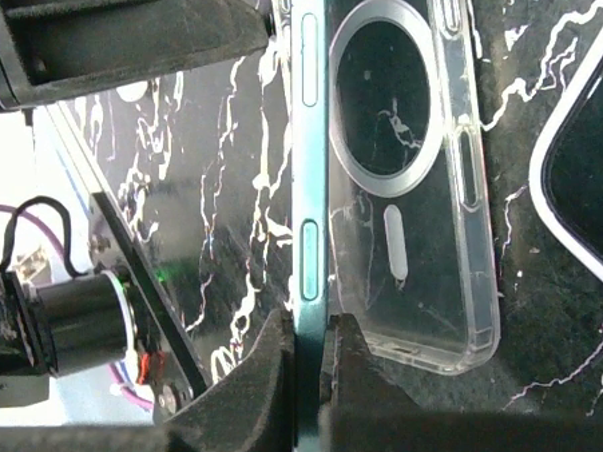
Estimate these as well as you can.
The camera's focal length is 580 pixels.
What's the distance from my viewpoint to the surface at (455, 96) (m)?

0.146 meters

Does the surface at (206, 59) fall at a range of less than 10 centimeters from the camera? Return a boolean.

false

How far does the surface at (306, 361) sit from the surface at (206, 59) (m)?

0.121 meters

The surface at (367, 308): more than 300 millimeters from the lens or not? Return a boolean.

false

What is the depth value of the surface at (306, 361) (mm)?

116 millimeters

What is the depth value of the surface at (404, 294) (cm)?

17.7 centimeters

